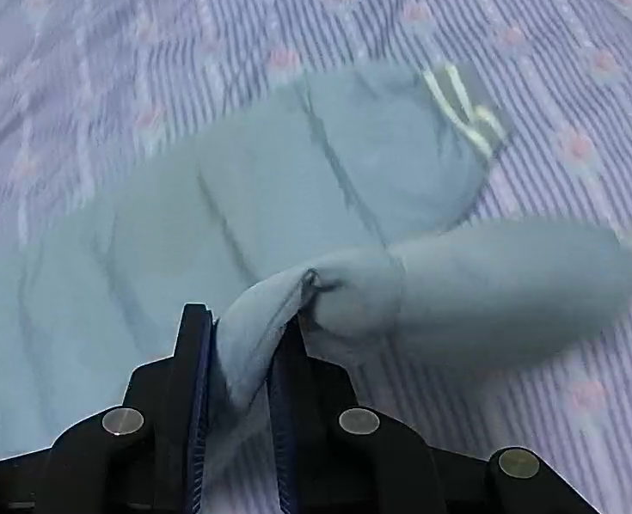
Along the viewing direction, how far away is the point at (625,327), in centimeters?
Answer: 24.8
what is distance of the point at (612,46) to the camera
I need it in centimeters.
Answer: 28.6
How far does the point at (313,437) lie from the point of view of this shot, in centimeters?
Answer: 7.9
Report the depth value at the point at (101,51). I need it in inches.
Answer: 13.9
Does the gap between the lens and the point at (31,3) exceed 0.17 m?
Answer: Yes
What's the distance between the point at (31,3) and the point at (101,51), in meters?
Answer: 0.114
